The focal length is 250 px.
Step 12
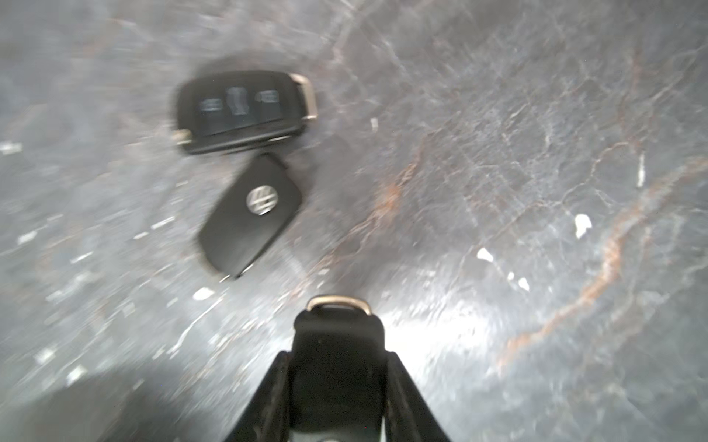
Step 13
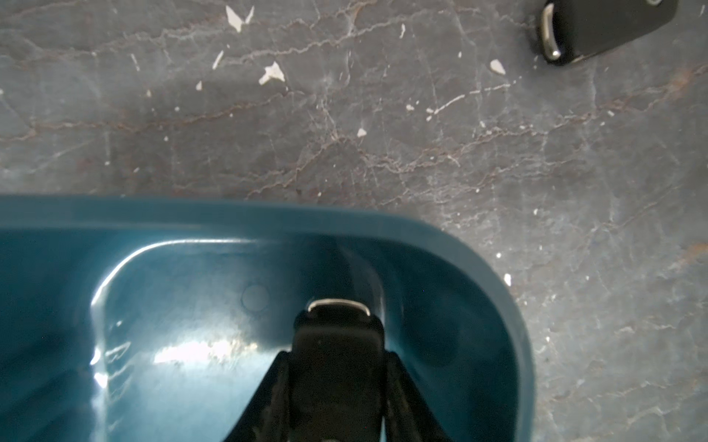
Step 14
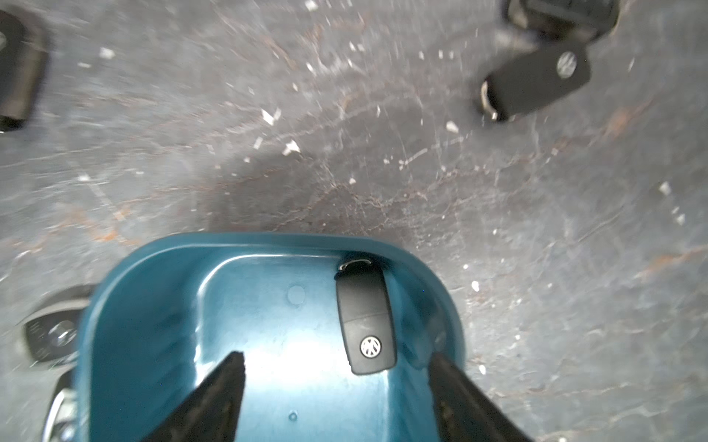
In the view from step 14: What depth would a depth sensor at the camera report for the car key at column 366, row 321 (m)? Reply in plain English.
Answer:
The distance between the camera and the car key at column 366, row 321 comes out to 0.151 metres.
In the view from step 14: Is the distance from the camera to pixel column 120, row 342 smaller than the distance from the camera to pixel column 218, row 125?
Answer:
Yes
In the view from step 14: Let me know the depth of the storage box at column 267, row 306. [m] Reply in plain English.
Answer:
The estimated depth of the storage box at column 267, row 306 from the camera is 0.166 metres.
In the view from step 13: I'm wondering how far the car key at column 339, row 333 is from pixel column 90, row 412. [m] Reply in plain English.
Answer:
The distance separating pixel column 90, row 412 and the car key at column 339, row 333 is roughly 0.113 metres.
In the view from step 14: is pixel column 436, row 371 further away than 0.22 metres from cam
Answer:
No
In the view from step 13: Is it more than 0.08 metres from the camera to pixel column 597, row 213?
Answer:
Yes
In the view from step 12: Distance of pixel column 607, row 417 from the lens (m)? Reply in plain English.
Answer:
In camera coordinates, pixel column 607, row 417 has a depth of 0.131 metres.
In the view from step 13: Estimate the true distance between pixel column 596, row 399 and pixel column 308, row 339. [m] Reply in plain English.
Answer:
As the crow flies, pixel column 596, row 399 to pixel column 308, row 339 is 0.204 metres.
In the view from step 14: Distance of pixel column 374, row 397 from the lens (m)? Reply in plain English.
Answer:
The distance from the camera to pixel column 374, row 397 is 0.171 metres.
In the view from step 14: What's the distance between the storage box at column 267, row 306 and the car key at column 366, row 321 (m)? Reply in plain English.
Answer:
The Euclidean distance from the storage box at column 267, row 306 to the car key at column 366, row 321 measures 0.066 metres.
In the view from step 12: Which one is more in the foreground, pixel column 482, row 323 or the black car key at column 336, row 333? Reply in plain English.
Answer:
The nearer to the camera, of pixel column 482, row 323 and the black car key at column 336, row 333, is the black car key at column 336, row 333.
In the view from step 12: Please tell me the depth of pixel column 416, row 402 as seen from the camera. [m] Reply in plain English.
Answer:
Pixel column 416, row 402 is at a depth of 0.068 metres.
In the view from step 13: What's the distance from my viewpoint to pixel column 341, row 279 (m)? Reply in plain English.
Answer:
Pixel column 341, row 279 lies at roughly 0.119 metres from the camera.
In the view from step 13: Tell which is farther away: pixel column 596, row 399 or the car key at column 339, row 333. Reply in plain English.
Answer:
Of pixel column 596, row 399 and the car key at column 339, row 333, the one sitting further away is pixel column 596, row 399.
